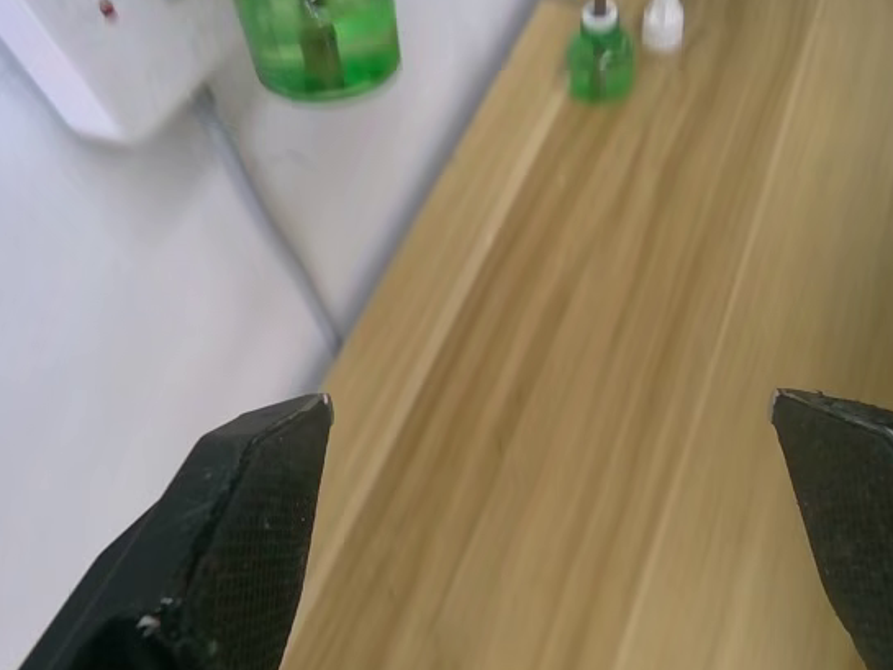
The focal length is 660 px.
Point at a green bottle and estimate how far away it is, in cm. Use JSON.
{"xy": [321, 31], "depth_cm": 16.8}
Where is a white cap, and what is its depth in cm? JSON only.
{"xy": [662, 18], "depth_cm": 43.9}
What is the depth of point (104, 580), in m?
0.06
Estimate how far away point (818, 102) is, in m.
0.42
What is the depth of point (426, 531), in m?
0.32
